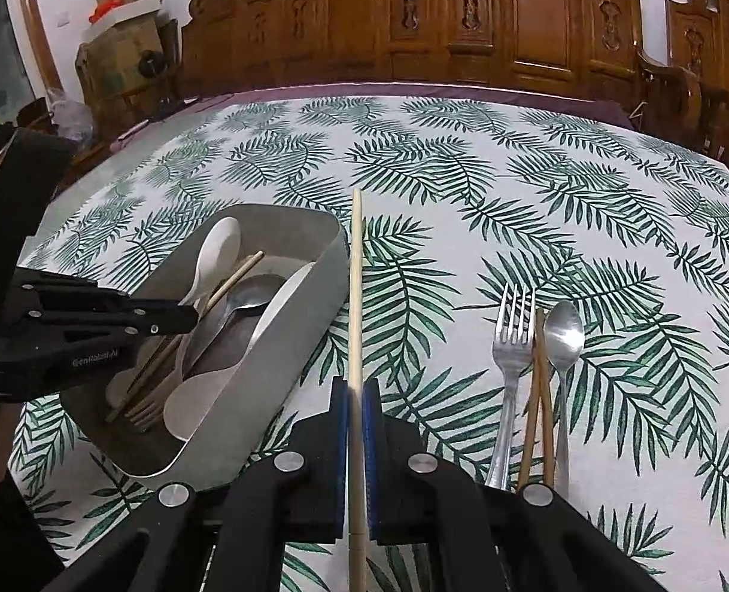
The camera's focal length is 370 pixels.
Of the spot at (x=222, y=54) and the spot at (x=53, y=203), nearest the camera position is the spot at (x=53, y=203).
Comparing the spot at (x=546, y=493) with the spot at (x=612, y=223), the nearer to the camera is the spot at (x=546, y=493).
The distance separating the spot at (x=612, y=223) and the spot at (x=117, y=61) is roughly two thousand one hundred thirty-eight millimetres.
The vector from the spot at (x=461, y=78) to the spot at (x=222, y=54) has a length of one thousand one hundred seventy-seven millimetres.
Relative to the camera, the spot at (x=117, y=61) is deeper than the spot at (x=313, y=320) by one thousand sixty-one millimetres.
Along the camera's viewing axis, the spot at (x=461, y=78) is one thousand eighty millimetres out.
